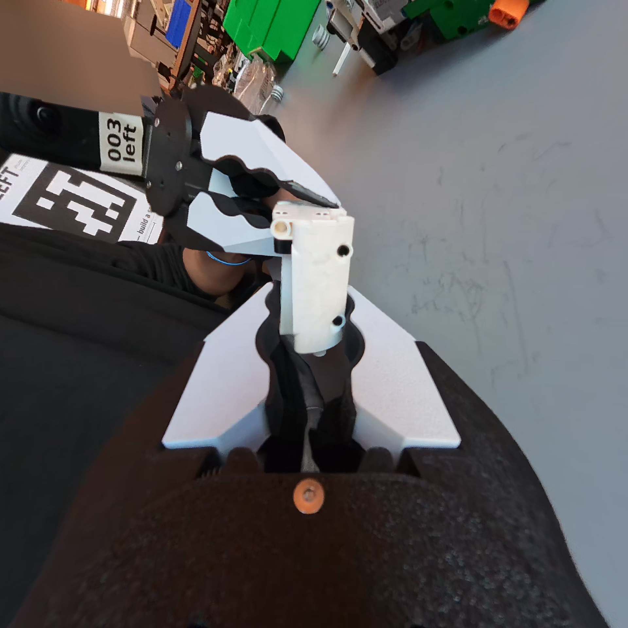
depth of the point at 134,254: 0.38 m
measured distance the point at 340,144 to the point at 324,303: 0.20 m
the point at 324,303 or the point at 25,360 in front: the point at 324,303
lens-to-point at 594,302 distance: 0.08 m
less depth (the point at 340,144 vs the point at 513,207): the point at 513,207
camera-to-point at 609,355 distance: 0.08 m
